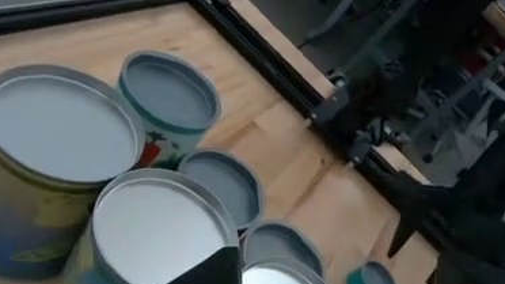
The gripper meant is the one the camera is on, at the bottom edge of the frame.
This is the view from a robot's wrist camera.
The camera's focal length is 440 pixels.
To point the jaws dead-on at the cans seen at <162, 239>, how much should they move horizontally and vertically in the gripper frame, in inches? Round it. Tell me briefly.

Move the gripper 3 inches left and 1 inch down.

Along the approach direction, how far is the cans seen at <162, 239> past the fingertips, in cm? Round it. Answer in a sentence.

The forward distance from the fingertips along the gripper's pointing direction to the cans seen at <162, 239> is 6 centimeters.

